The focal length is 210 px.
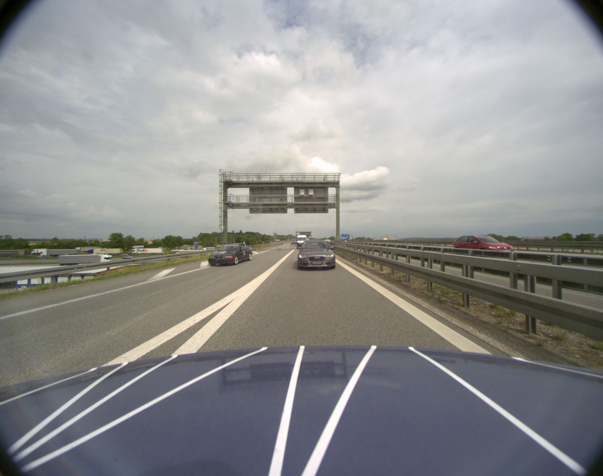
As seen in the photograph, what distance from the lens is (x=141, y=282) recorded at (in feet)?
30.2

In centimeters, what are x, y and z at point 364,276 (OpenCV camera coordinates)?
(255, 150, 871)

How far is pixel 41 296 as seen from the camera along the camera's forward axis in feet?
24.9

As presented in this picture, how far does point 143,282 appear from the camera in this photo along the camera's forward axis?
365 inches

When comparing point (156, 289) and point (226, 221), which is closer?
point (156, 289)

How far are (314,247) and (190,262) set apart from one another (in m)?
11.0

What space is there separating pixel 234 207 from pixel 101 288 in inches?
845

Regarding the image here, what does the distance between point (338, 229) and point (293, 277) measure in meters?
20.4

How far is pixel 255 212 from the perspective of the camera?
1168 inches

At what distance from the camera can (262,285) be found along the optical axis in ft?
25.2

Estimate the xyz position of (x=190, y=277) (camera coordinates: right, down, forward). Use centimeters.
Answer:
(-535, 174, 1006)

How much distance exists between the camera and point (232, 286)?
769 centimetres

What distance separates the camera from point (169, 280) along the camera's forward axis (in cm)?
945

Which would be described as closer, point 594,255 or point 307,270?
point 307,270

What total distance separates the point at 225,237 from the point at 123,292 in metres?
20.1

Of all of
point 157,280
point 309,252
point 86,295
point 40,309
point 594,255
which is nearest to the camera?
point 40,309

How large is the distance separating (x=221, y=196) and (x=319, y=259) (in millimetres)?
20605

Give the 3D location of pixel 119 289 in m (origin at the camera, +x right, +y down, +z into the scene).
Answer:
(-6.93, 1.84, 8.00)

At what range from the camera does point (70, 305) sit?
19.9 ft

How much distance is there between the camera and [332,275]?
9.07m

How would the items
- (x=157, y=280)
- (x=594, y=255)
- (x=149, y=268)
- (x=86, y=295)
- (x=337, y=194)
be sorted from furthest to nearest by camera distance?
(x=337, y=194)
(x=594, y=255)
(x=149, y=268)
(x=157, y=280)
(x=86, y=295)

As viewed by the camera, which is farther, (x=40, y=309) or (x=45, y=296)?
(x=45, y=296)

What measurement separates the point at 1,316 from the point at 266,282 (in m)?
6.77
